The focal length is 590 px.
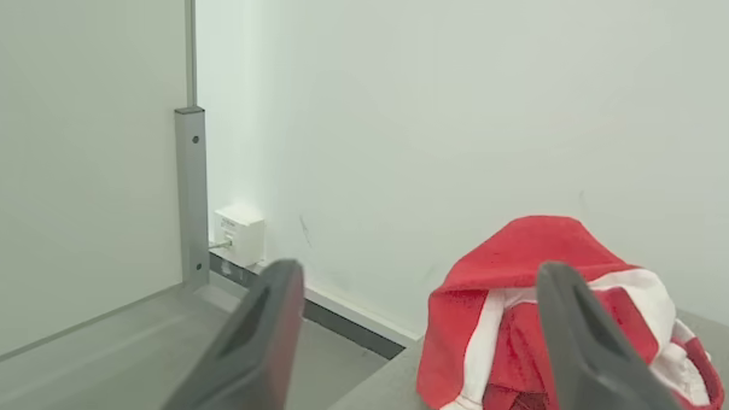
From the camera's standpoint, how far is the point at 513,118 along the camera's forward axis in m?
0.747

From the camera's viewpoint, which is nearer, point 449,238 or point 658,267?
point 658,267

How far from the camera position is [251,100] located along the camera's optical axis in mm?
1017

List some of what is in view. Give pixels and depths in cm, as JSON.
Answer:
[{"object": "garment", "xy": [511, 346], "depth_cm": 33.2}]

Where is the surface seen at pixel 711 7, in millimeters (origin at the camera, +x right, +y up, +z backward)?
(361, 206, -600)

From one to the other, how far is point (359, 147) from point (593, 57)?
363 mm

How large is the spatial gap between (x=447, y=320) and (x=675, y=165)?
17.10 inches

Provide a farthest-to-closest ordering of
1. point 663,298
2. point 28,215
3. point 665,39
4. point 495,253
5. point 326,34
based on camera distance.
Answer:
point 326,34 → point 28,215 → point 665,39 → point 495,253 → point 663,298

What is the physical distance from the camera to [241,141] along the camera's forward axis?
3.441 ft

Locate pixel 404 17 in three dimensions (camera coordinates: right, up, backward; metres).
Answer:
(0.056, 0.255, -0.816)

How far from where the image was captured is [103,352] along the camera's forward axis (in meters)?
0.938

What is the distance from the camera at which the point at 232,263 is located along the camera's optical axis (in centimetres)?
106.6

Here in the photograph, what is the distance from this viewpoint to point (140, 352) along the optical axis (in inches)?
37.51

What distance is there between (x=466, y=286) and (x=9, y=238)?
63.1cm

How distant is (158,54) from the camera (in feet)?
2.790

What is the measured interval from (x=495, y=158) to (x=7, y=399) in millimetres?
764

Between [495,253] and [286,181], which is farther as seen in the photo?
[286,181]

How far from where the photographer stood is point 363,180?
906mm
